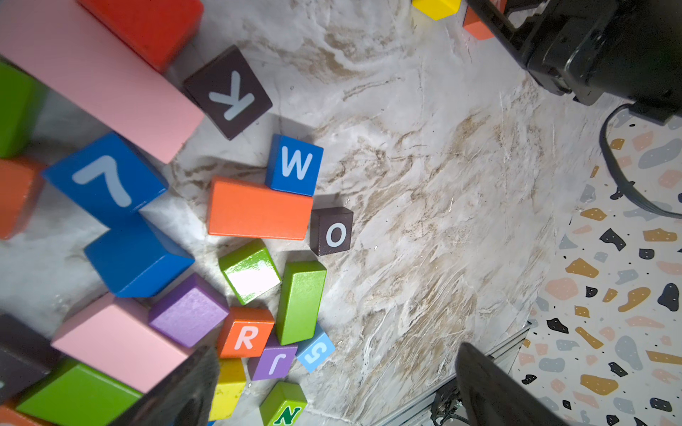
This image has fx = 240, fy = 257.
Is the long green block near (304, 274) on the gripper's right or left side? The answer is left.
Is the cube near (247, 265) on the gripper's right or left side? The answer is left.
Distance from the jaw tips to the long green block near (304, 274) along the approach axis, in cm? The long green block near (304, 274): 7.7 centimetres.
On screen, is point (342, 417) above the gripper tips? No.
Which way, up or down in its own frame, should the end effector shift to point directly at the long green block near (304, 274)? It's down.
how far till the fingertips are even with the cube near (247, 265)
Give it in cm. Roughly 5.8 centimetres ahead of the tips.
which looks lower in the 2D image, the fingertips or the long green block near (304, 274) The fingertips are lower in the 2D image.
